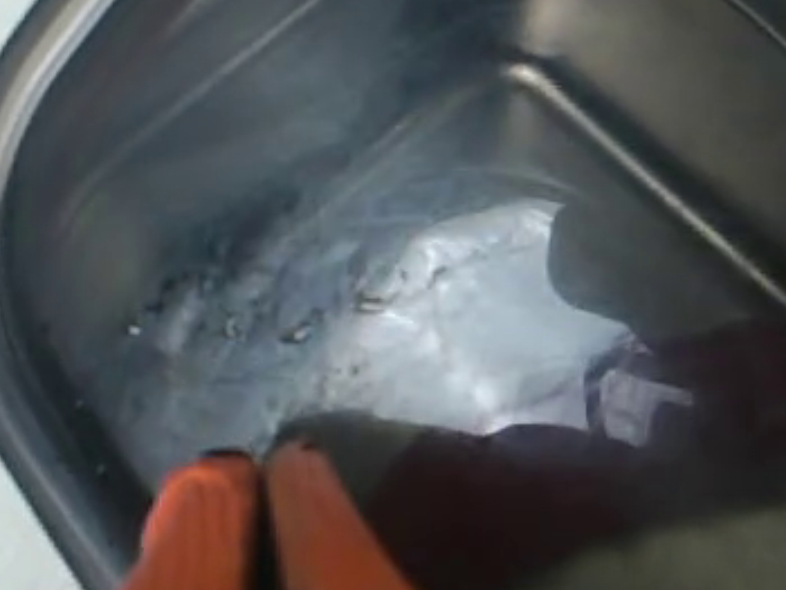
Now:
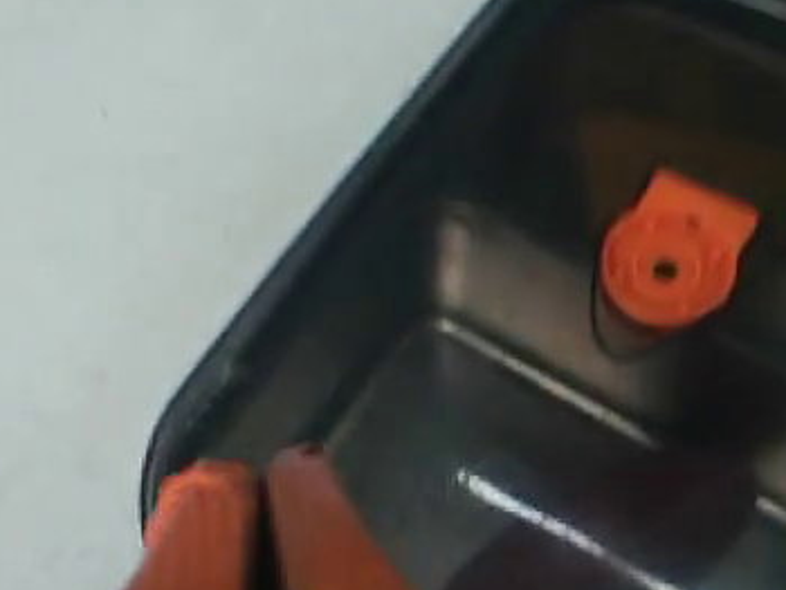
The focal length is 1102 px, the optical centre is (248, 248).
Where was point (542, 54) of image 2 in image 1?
out of view
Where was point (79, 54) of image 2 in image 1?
out of view
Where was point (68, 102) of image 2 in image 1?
out of view
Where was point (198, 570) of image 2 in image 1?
on the gripper
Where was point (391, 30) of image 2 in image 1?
out of view
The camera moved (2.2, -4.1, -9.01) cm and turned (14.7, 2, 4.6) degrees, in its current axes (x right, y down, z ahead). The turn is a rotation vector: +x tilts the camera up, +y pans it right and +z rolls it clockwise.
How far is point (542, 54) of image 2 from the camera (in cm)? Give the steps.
Match in image 1: out of view, so can't triangulate
Depth ≈ 32.4 cm
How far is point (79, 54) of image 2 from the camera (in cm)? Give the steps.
Match in image 1: out of view, so can't triangulate
Depth ≈ 42.4 cm
